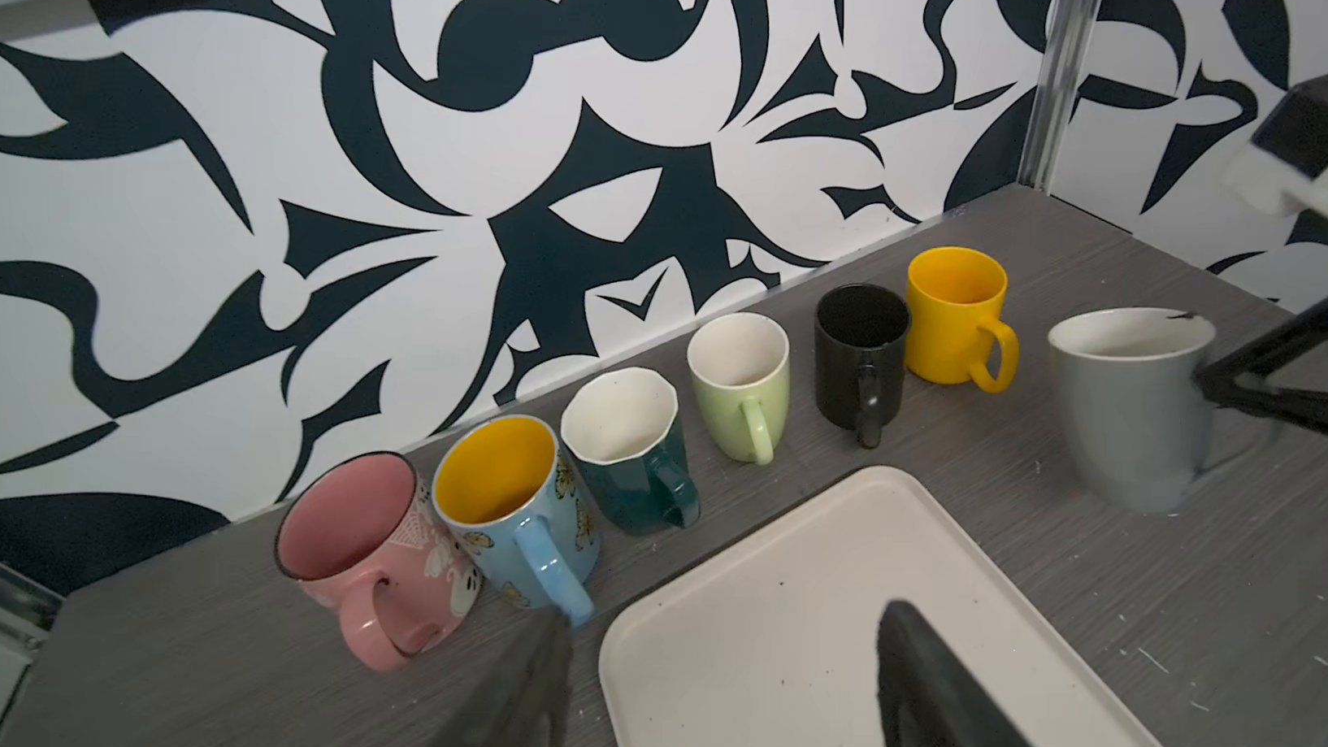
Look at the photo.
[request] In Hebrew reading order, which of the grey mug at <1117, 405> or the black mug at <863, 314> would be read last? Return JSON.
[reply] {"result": "the black mug"}
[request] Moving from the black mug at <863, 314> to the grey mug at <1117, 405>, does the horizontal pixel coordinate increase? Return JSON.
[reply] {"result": "yes"}
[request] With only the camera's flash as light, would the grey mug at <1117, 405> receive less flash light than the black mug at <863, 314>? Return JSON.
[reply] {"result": "no"}
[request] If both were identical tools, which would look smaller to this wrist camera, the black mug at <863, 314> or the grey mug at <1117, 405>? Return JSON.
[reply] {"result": "the black mug"}
